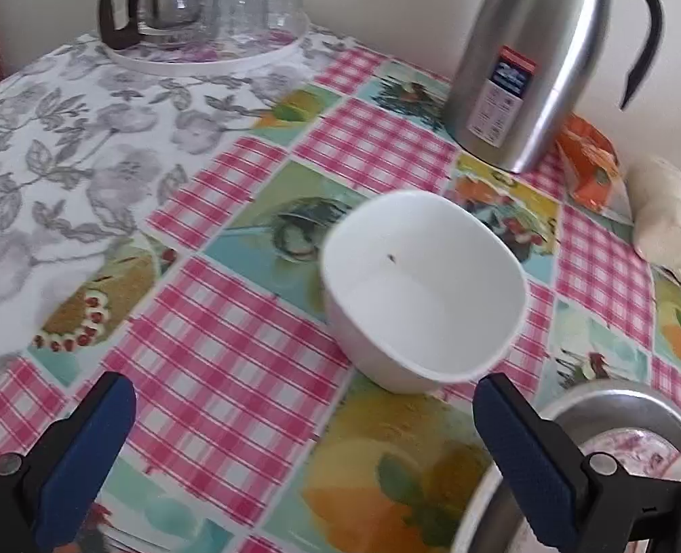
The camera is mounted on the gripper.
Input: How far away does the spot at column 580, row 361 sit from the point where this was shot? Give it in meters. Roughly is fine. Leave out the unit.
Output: 0.27
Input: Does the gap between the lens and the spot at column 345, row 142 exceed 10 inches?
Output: Yes
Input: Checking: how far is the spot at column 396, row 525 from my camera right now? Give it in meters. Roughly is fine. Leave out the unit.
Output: 0.19
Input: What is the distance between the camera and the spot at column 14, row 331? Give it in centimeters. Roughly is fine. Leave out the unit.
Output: 20
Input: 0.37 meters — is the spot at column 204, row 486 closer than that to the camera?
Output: Yes
